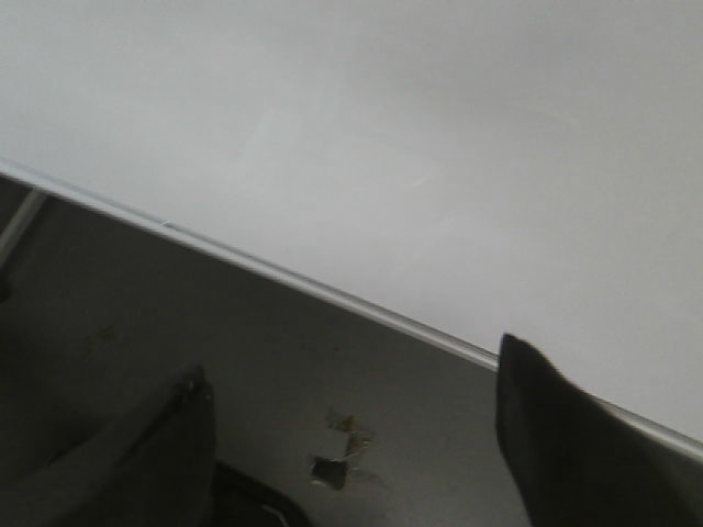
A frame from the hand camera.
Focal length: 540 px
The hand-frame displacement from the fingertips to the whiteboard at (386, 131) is 1.9 centimetres to the right, 2.2 centimetres up and 24.8 centimetres forward.
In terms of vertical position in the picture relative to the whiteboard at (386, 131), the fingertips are further down.
